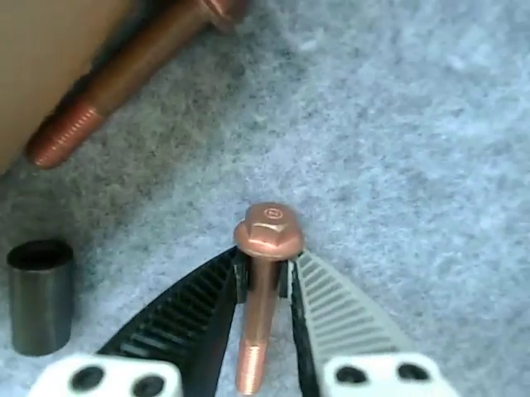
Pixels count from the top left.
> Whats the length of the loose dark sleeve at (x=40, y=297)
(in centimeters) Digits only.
3.7
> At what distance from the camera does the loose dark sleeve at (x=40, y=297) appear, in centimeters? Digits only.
11.2
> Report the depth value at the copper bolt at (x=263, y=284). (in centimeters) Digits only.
11.3
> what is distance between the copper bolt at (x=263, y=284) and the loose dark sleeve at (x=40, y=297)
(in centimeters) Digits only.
6.7
